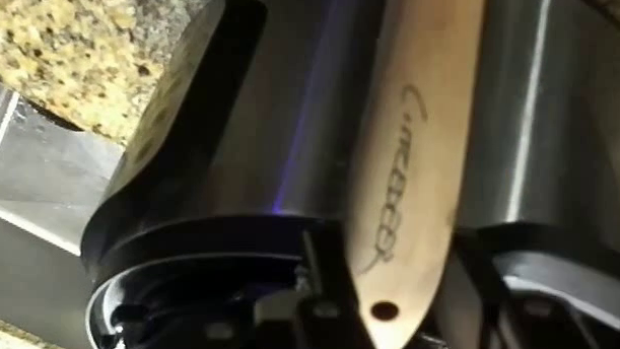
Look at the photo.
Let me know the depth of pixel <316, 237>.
16.4 centimetres
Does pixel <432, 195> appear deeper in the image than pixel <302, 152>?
no
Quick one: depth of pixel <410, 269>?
15.3 centimetres
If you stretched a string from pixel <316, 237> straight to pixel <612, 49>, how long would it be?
19.7 centimetres
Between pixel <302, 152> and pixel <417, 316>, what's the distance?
10.4 centimetres
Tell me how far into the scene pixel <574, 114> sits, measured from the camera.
28.3 centimetres
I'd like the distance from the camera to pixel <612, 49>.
30.8 centimetres
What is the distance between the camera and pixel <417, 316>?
15.8 centimetres
